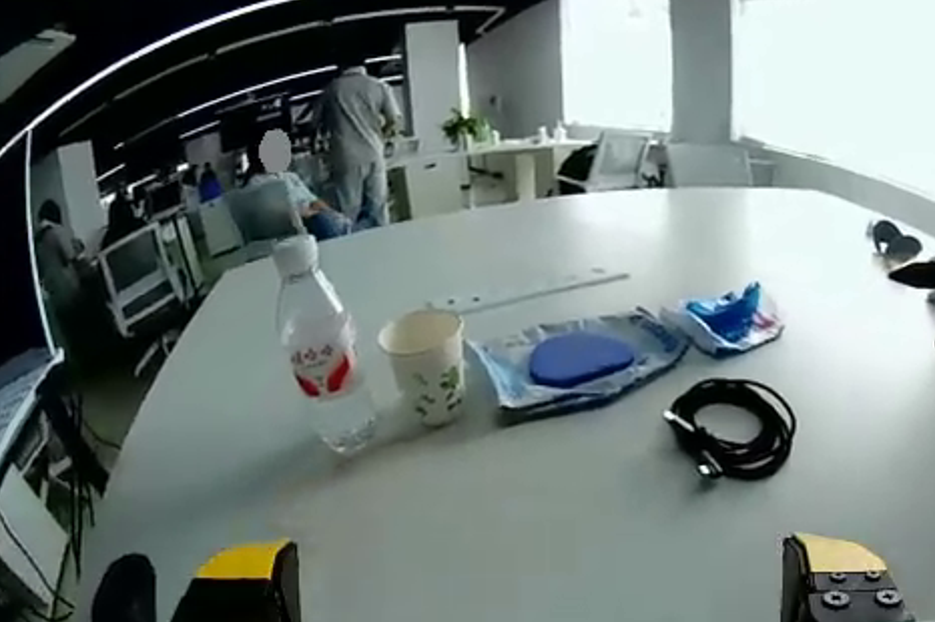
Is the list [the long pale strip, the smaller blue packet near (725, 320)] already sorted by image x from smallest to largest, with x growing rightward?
Yes
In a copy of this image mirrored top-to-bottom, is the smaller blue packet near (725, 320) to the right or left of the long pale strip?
Right
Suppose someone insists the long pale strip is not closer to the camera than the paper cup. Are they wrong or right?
Right
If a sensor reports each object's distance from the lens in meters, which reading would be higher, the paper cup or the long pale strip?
The long pale strip
